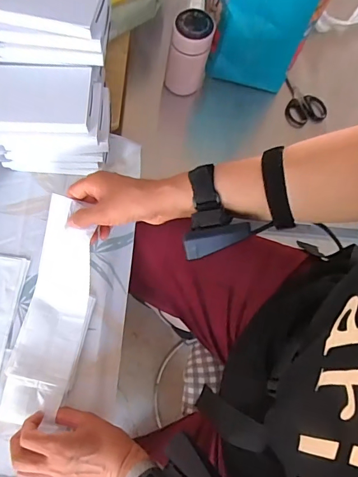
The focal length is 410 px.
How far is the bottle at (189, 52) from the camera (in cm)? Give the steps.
Opposite edges: (199, 9), (177, 95)
Physical size: about 14.7 cm
Apparent size = sqrt((199 - 177)^2 + (95 - 9)^2) = 89 px
Distance = focal length * physical size / apparent size = 410 * 14.7 / 89 = 67.7 cm
